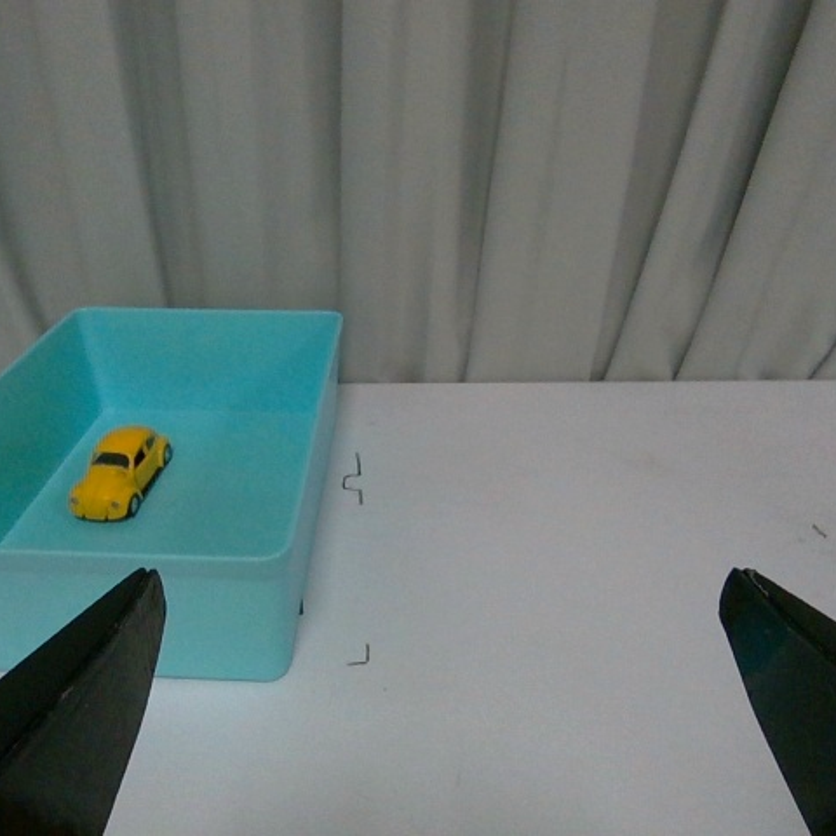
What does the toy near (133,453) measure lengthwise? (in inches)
3.2 inches
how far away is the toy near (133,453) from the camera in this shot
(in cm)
51.8 centimeters
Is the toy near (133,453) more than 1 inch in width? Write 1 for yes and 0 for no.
1
